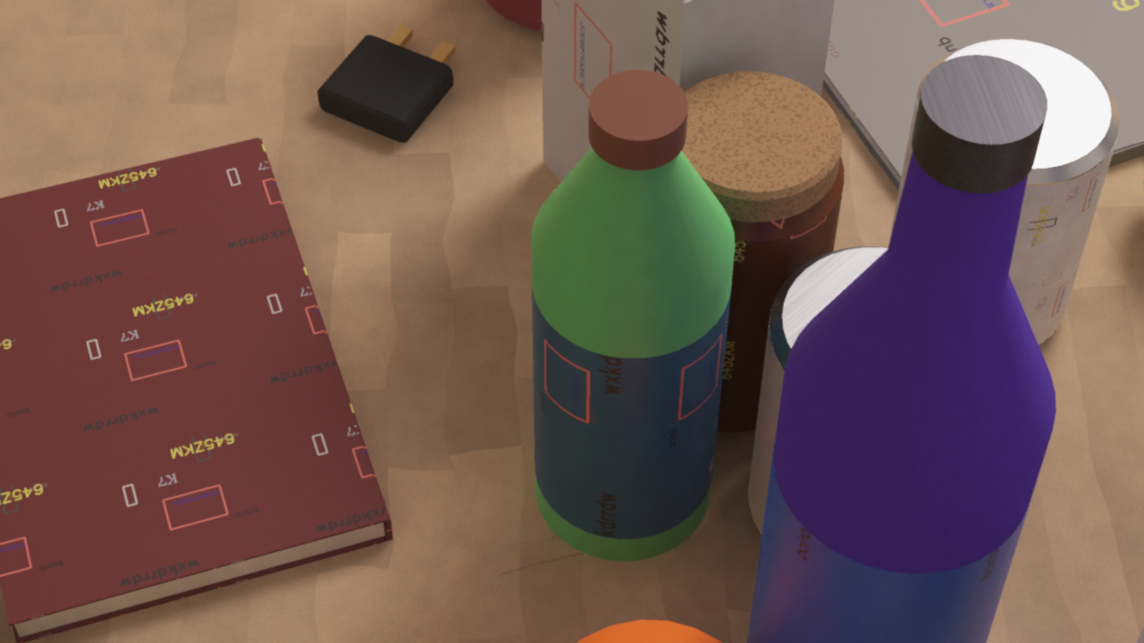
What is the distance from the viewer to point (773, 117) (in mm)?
720

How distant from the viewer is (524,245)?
0.864m

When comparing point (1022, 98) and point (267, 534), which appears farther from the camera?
point (267, 534)

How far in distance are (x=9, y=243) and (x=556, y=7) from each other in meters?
0.242

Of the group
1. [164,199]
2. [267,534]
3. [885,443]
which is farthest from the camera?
[164,199]

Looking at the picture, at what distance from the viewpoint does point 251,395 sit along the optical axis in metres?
0.797

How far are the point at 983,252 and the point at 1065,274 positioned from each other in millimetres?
293

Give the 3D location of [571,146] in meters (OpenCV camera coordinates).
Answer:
(0.000, -0.072, 0.857)

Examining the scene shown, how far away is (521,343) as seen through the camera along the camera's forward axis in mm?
831

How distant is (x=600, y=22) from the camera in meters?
0.779

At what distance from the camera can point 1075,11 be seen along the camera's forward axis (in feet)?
3.085

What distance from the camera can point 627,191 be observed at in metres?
0.639

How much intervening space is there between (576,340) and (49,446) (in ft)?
0.748

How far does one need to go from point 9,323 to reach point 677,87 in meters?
0.321

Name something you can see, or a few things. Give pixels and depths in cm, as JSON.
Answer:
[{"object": "plug", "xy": [388, 85], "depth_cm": 90.1}, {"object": "book", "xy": [166, 395], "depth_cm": 79.7}]

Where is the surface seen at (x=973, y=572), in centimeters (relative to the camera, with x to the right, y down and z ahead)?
(11.5, 7.2, 59.7)

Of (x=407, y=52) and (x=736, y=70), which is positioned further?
(x=407, y=52)

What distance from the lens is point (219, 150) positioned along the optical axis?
877 millimetres
